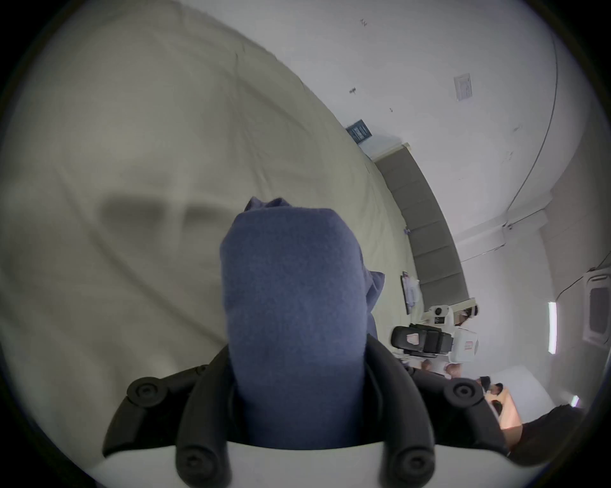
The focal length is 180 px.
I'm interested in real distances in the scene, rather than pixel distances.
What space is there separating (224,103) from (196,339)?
10.22 inches

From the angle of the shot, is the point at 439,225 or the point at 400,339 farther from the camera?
the point at 439,225

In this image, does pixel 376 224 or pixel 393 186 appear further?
pixel 393 186

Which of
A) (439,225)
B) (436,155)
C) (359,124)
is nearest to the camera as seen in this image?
(439,225)

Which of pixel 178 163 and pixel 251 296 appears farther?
pixel 178 163

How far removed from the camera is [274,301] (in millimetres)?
63

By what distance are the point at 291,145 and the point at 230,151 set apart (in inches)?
5.48

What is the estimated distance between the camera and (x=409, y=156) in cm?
108.2

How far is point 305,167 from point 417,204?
39.72 inches

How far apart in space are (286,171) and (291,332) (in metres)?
0.223

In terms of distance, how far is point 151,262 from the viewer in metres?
0.087

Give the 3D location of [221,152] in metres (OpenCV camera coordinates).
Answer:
(-0.085, -0.092, 0.154)

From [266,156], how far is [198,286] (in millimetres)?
177

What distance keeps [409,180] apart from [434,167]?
0.718 metres

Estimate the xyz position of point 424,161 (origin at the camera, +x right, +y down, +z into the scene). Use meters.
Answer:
(1.098, -0.771, 1.316)

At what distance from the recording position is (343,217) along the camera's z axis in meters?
0.350

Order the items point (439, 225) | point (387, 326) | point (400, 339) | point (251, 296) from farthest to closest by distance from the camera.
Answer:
point (439, 225) → point (387, 326) → point (400, 339) → point (251, 296)

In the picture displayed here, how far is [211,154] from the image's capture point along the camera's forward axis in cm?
14.4

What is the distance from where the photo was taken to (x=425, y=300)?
2.756 feet

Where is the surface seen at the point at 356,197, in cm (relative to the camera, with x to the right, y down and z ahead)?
(14.1, -12.9, 47.4)

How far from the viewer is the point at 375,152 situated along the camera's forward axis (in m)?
1.264

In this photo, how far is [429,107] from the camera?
825mm

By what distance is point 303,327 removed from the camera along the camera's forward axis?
61 mm
